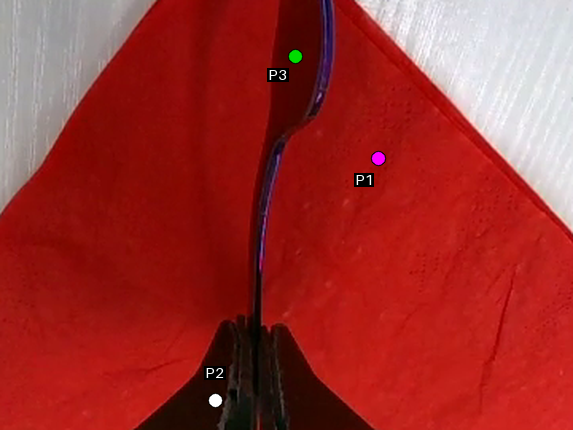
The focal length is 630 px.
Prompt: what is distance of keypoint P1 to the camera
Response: 14.6 cm

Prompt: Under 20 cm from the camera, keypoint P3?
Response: Yes

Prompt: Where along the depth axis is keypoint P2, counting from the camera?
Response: 9.5 cm

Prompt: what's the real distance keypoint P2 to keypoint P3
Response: 7.0 cm

